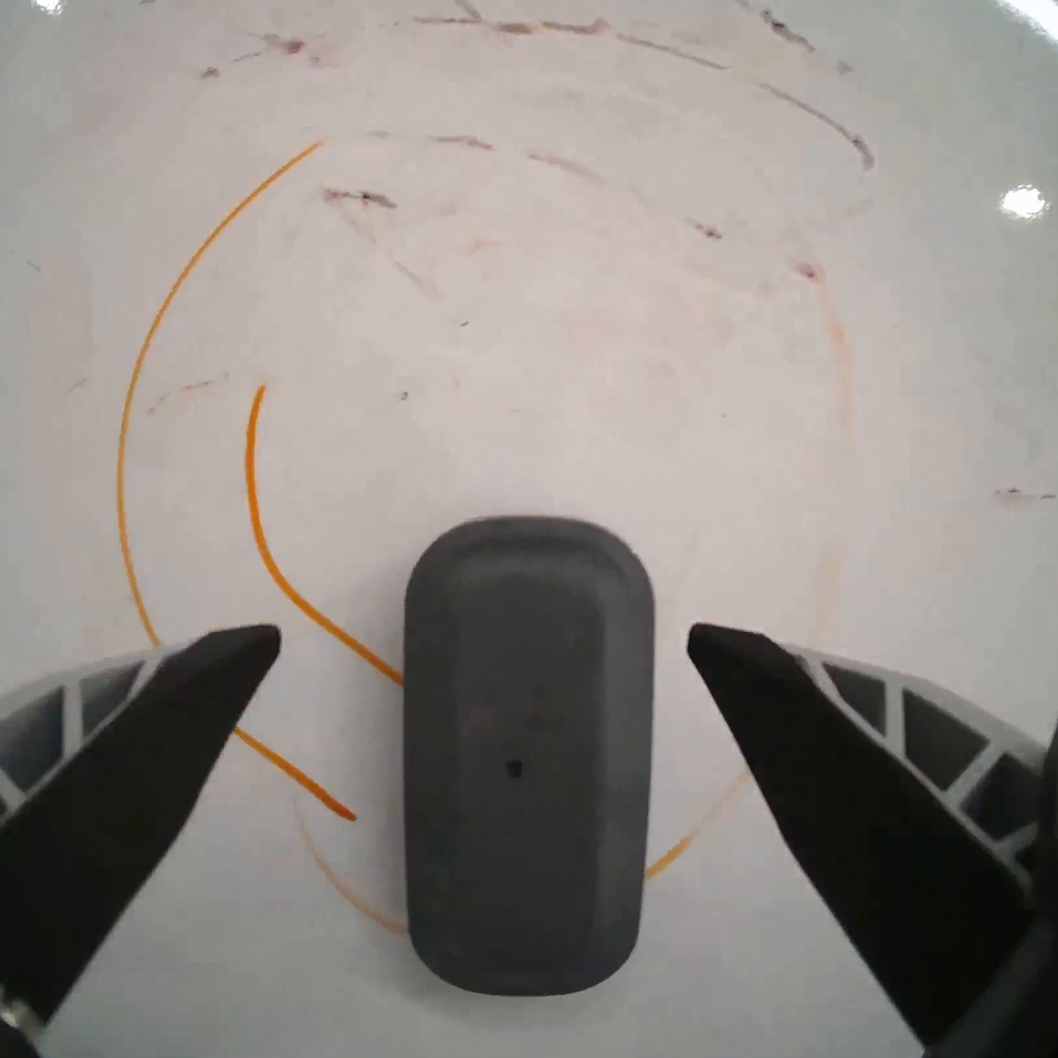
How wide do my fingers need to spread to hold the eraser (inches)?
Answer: 2.4
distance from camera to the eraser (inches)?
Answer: 5.7
